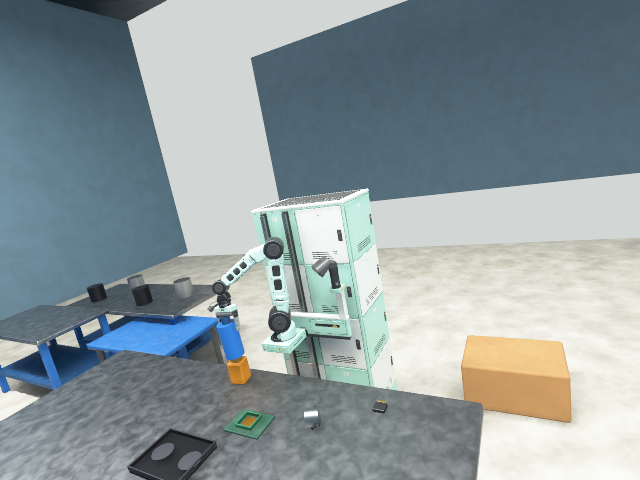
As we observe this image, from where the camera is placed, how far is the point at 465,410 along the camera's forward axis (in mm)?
1482

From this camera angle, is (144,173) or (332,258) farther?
(144,173)

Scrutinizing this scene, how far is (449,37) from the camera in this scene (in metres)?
11.253

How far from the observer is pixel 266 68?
1429.9 centimetres

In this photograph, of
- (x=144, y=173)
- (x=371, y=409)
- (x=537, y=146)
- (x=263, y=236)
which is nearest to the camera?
(x=371, y=409)

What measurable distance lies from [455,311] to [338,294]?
2.767 m

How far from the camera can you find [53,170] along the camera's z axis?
7465 millimetres

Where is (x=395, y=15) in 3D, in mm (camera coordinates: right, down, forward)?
(2425, -7211, 11757)

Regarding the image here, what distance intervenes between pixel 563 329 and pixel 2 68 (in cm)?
971.6

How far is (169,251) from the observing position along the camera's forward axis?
9.835 m

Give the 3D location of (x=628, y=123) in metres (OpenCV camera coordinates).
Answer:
(8.366, -3.159, 9.926)

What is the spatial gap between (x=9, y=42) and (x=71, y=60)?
110.1 cm

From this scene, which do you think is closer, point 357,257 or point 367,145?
point 357,257

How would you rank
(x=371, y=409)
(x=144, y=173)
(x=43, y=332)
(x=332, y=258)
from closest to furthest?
(x=371, y=409)
(x=332, y=258)
(x=43, y=332)
(x=144, y=173)

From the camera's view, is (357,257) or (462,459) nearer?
(462,459)

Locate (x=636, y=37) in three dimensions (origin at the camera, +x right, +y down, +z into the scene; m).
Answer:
(8.126, -5.199, 9.398)

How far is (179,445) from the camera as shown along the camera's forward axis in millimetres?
1554

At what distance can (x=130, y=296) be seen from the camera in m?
4.420

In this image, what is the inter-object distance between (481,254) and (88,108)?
8.661m

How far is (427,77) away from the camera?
38.816 feet

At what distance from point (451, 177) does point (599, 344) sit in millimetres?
9917

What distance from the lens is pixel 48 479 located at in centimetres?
151.6

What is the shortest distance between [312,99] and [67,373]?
483.73 inches
